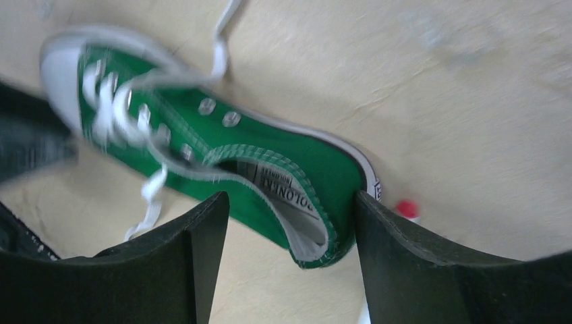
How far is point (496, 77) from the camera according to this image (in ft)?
0.45

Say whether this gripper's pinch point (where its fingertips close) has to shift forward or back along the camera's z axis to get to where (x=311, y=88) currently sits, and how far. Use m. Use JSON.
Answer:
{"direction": "forward", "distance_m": 0.025}

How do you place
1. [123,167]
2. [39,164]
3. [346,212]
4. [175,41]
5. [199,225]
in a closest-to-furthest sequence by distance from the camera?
[199,225] → [346,212] → [39,164] → [175,41] → [123,167]

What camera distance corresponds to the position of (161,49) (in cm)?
21.2

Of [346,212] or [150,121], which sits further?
[150,121]

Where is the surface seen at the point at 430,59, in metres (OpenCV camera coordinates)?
(0.071, -0.054, 0.147)

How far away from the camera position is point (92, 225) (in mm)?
297

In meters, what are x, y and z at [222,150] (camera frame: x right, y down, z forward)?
(-0.037, -0.009, 0.155)

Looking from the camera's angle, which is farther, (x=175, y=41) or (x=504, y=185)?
(x=175, y=41)

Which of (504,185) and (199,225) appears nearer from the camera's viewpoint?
(199,225)

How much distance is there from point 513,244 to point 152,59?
0.794 feet

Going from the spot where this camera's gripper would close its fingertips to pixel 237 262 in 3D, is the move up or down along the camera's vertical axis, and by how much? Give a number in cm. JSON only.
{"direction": "down", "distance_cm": 5.9}

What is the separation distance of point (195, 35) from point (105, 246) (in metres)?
0.23

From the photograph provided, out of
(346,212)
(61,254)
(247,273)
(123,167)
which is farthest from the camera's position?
(61,254)

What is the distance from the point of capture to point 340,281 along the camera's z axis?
0.20 meters

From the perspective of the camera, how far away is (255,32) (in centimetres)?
18.1

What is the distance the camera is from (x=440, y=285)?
0.06m

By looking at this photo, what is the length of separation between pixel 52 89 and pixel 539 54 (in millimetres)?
291

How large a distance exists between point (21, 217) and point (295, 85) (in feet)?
1.29

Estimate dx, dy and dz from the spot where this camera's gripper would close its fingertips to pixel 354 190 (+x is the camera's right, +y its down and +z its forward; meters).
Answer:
(0.034, -0.003, 0.000)

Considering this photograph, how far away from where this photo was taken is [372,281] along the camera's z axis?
11.2 centimetres

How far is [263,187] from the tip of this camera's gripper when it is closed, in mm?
18

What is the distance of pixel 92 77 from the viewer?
18.5 cm

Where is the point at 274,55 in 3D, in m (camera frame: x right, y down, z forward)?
(-0.011, -0.069, 0.180)

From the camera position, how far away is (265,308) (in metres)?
0.23

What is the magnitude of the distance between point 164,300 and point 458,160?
148mm

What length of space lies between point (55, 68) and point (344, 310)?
258 mm
